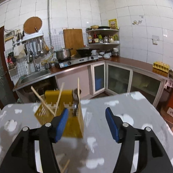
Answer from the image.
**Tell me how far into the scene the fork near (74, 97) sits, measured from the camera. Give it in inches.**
I'd estimate 10.4 inches.

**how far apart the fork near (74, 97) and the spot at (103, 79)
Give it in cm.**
About 139.8 centimetres.

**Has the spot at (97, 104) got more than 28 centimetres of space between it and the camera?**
Yes

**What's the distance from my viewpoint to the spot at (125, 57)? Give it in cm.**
Estimated at 162.5 centimetres.

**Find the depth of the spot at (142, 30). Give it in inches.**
Maybe 39.3 inches.

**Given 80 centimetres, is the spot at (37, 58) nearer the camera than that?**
No

